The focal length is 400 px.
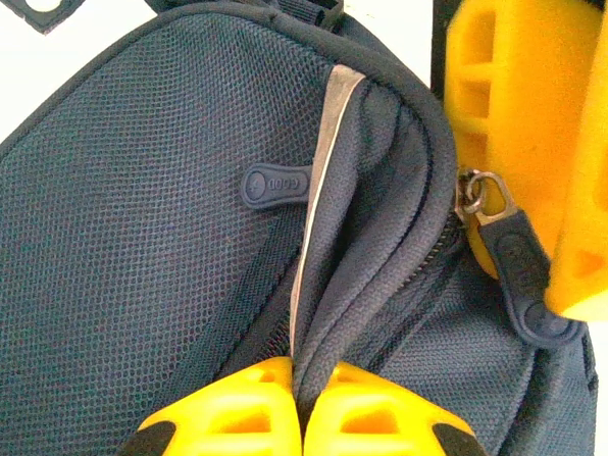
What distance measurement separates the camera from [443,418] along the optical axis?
65mm

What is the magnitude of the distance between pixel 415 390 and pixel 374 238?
4.4 cm

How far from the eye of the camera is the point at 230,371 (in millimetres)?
102

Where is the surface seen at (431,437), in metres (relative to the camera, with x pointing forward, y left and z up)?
(0.060, -0.019, -0.032)

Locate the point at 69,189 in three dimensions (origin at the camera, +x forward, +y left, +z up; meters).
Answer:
(0.120, 0.071, 0.012)

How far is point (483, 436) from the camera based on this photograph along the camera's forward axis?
0.300 ft

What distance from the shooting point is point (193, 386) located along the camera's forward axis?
0.341ft

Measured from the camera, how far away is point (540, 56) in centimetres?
7.7

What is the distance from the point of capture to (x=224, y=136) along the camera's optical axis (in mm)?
113

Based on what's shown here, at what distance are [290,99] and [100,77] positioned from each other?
0.219 ft

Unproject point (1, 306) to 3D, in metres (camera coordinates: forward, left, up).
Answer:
(0.116, 0.089, -0.023)

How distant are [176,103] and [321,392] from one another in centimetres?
9.0

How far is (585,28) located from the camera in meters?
0.08

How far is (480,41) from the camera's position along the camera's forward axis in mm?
84

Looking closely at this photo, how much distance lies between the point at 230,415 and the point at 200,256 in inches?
1.90

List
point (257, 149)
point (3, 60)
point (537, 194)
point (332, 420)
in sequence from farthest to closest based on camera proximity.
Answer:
point (3, 60) > point (257, 149) > point (537, 194) > point (332, 420)

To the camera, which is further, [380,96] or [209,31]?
[209,31]

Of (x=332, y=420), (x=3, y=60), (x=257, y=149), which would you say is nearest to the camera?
(x=332, y=420)

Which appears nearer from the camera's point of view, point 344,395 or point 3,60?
point 344,395

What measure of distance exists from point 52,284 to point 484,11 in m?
0.13

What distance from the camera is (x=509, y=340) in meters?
0.10

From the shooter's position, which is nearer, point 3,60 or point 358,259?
point 358,259

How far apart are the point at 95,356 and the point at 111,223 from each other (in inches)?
1.44
